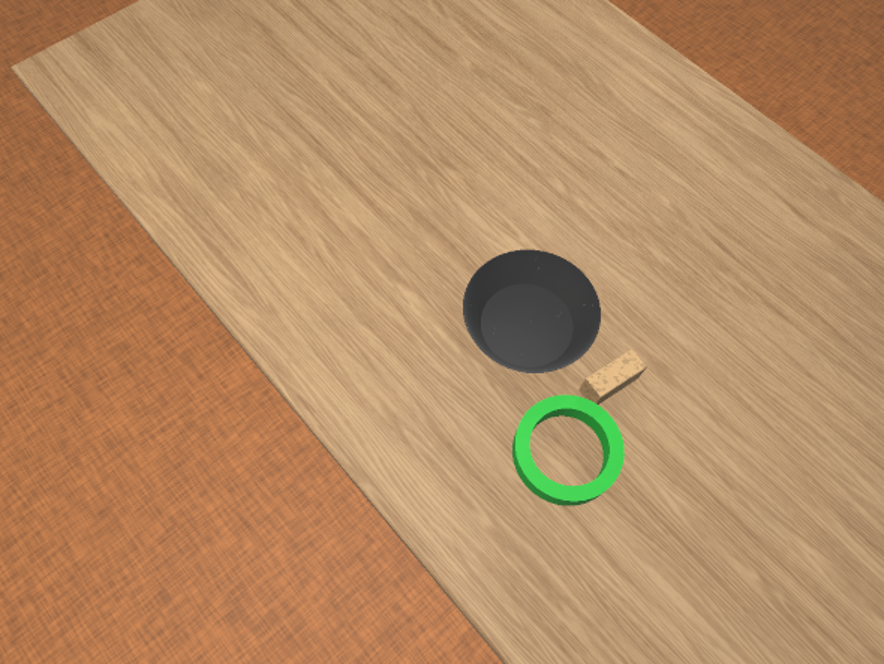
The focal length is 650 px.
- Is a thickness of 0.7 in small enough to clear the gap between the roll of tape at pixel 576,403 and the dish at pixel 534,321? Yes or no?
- yes
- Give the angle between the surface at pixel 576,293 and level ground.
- approximately 59°
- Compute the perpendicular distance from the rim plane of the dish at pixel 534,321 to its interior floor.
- approximately 1.4 in
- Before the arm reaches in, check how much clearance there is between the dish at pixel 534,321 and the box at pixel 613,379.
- approximately 0.8 in
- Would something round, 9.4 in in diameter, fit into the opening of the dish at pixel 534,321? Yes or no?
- no
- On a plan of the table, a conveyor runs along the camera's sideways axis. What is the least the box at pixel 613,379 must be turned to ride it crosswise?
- approximately 55°
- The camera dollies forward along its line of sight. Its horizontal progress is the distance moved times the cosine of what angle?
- approximately 64°
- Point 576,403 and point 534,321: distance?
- approximately 4.1 in
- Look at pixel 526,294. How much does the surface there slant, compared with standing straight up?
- approximately 90°
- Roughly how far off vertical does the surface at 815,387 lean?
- approximately 90°
